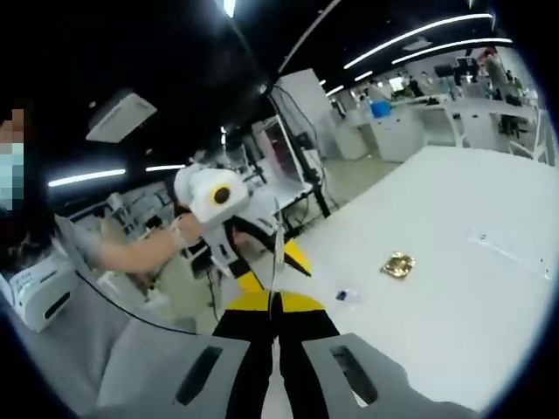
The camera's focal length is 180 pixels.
Operator: If you measured straight from the spot at pixel (x=307, y=105) to the spot at pixel (x=332, y=96) with a ruler, what would you get?
(a) 6 feet
(b) 12 feet
(c) 25 feet
(d) 3 feet
Robot: d
Operator: Give me the range from the camera to the spot at pixel (x=332, y=96).
(a) 7 feet
(b) 4 feet
(c) 13 feet
(d) 2 feet
Robot: c
Operator: Where along the depth axis is the spot at pixel (x=345, y=216), counting from the camera?
(a) 4 feet
(b) 2 feet
(c) 8 feet
Robot: b
Operator: I want to know how far the spot at pixel (x=406, y=90) is from the camera.
(a) 9 feet
(b) 19 feet
(c) 28 feet
(d) 13 feet
Robot: a
Operator: the spot at pixel (x=136, y=203) further than 6.7 feet from cam
(a) Yes
(b) No
Robot: a
Operator: Give the depth of the spot at pixel (x=288, y=156) relative to the camera.
(a) 1 foot
(b) 2 feet
Robot: b
